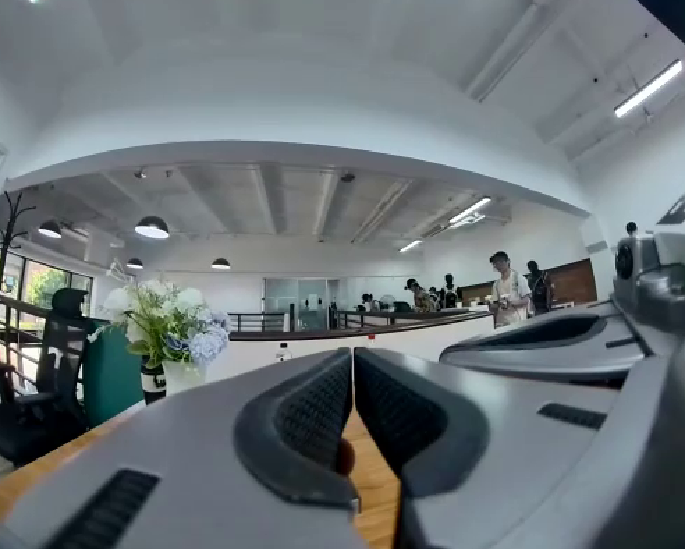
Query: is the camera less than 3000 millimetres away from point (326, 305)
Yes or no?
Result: No.
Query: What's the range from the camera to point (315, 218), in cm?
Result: Close to 566.0 centimetres.
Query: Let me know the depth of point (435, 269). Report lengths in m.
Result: Its depth is about 6.017 metres.
